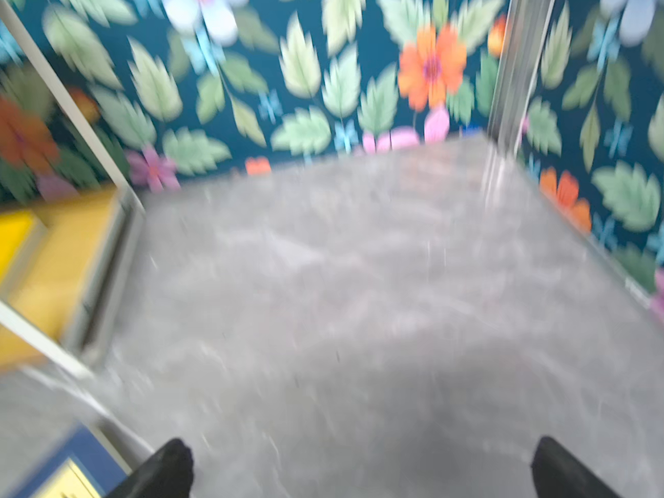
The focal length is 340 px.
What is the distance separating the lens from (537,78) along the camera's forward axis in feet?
1.354

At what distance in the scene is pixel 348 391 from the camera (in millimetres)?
235

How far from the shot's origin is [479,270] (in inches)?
11.43

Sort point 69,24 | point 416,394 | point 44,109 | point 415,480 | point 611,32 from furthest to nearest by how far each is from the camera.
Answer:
point 44,109 → point 69,24 → point 611,32 → point 416,394 → point 415,480

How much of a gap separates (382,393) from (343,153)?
0.328 metres

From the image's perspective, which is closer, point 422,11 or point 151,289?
point 151,289

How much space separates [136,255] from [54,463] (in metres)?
0.191

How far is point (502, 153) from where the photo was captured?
408mm

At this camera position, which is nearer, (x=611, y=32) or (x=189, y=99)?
(x=611, y=32)

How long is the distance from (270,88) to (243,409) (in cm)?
34.0

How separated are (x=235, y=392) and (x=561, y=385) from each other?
0.221 metres

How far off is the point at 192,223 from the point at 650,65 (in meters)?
0.452

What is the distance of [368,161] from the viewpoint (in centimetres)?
43.2

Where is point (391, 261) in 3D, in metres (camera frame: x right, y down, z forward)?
(0.056, 0.011, 0.313)

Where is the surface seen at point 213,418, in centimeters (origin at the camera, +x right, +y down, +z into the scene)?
(-7.9, 10.7, 23.7)

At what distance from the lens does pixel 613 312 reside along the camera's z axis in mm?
245

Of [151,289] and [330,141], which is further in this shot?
[330,141]

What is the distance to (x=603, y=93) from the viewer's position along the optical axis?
327mm

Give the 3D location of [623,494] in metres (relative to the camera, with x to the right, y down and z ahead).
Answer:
(0.156, 0.124, 0.171)

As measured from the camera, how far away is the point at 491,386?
0.728 feet

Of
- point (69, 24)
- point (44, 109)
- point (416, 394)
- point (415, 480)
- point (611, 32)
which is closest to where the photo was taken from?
point (415, 480)

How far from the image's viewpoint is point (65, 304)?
0.277 m

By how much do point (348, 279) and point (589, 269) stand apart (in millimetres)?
201
